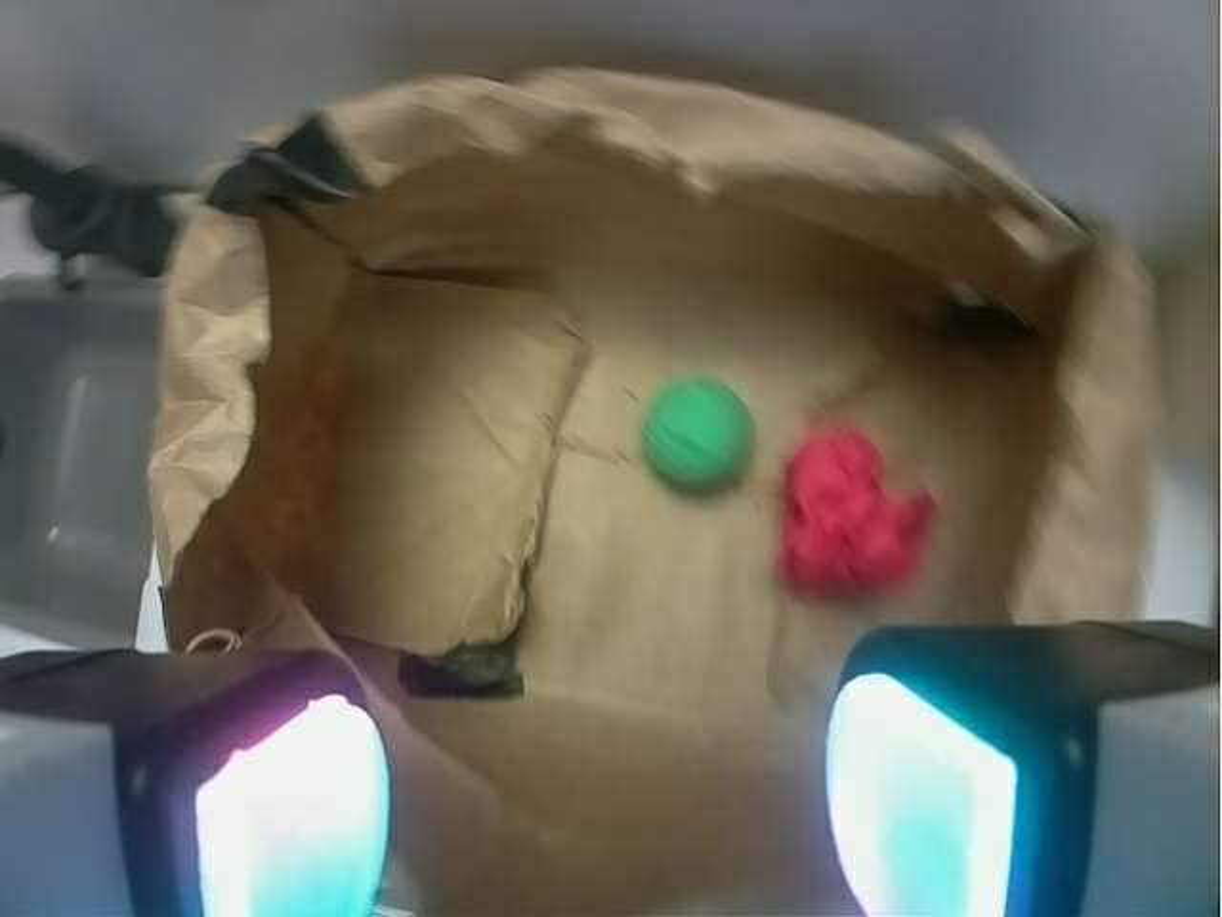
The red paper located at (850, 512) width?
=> 4.7cm
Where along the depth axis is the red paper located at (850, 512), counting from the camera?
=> 20.4cm
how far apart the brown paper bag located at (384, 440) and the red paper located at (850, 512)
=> 18.7cm
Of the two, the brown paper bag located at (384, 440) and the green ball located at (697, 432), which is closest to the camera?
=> the green ball
